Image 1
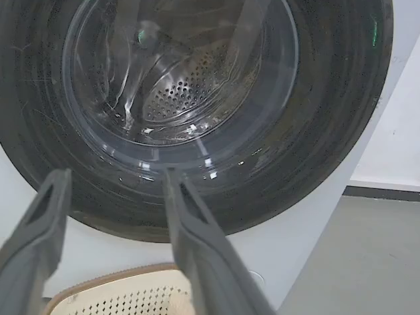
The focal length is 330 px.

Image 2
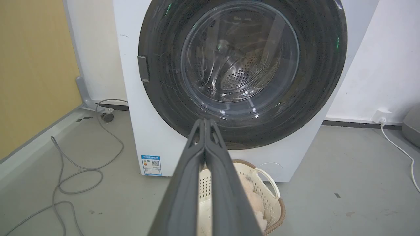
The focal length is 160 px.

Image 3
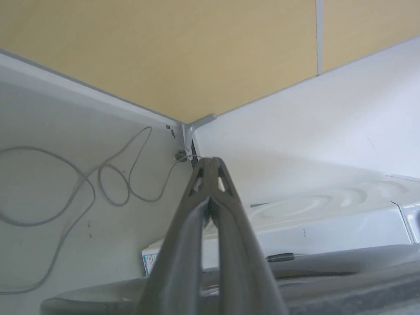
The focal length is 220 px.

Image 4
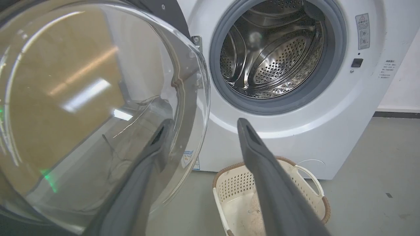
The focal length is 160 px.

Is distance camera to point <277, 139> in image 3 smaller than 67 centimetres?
No

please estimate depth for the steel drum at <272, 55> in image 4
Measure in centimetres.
The range from the camera to the steel drum at <272, 55> in image 4 is 76.5 centimetres.

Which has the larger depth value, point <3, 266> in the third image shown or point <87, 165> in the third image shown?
For point <3, 266> in the third image shown versus point <87, 165> in the third image shown, the deeper object is point <87, 165> in the third image shown.

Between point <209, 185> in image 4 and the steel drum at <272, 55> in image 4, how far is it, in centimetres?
Measured point to point, the steel drum at <272, 55> in image 4 and point <209, 185> in image 4 are 66.2 centimetres apart.

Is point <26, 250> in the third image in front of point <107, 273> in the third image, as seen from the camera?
Yes

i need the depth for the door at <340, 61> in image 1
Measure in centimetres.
In camera coordinates, the door at <340, 61> in image 1 has a depth of 45.1 centimetres.

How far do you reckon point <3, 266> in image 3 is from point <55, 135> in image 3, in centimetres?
The vector from point <3, 266> in image 3 to point <55, 135> in image 3 has a length of 36.5 centimetres.

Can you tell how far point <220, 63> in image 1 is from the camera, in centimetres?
The z-distance from the camera to point <220, 63> in image 1 is 49.0 centimetres.

